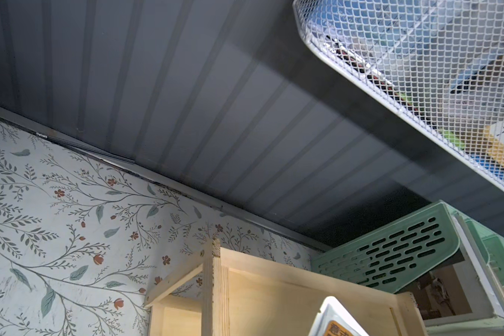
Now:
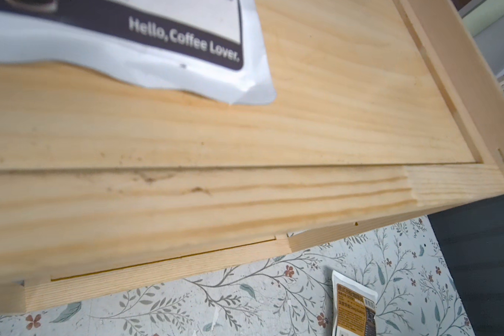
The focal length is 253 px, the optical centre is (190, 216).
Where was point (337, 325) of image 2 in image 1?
out of view
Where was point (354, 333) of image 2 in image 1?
out of view
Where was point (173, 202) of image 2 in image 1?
out of view
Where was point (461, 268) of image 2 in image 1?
out of view
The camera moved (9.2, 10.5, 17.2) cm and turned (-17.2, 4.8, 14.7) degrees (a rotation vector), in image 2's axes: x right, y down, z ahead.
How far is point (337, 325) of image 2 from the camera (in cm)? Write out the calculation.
Match in image 1: out of view, so can't triangulate
Depth by eye ≈ 33.2 cm
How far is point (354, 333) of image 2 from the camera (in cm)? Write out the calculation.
Match in image 1: out of view, so can't triangulate
Depth by eye ≈ 33.9 cm
